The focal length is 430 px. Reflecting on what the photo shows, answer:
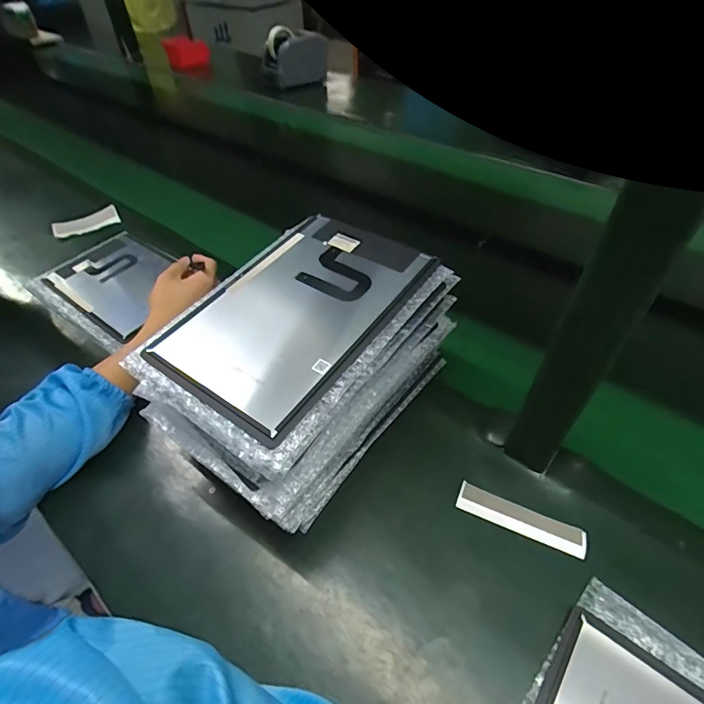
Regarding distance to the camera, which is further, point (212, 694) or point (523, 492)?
point (523, 492)

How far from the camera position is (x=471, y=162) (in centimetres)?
134.9

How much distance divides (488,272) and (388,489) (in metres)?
0.432

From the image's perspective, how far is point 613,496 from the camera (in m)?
0.414

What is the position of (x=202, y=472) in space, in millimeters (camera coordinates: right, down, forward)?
(-159, 128, 460)

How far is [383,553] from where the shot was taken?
1.285 ft

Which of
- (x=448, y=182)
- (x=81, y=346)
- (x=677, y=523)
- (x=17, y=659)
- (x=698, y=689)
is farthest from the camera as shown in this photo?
(x=448, y=182)

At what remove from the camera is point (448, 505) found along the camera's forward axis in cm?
41.5

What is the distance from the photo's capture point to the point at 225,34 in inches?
85.19

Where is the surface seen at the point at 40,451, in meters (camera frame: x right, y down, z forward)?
(-0.290, 0.092, 0.402)

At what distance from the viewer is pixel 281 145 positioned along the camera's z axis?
134.6cm

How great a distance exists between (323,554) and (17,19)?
1380mm

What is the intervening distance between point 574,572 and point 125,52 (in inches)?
59.51

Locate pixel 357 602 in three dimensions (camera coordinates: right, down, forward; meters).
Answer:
(0.005, 0.213, 0.367)

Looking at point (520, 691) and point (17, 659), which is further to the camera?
point (520, 691)

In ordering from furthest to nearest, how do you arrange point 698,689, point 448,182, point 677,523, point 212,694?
point 448,182
point 677,523
point 698,689
point 212,694

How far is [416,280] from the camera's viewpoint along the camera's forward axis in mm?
410

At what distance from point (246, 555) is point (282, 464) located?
0.451 ft

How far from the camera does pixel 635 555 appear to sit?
385 millimetres

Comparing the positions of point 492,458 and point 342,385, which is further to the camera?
point 492,458

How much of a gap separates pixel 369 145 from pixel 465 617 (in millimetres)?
1337

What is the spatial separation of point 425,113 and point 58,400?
1.353m

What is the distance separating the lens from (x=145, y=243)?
0.712 meters
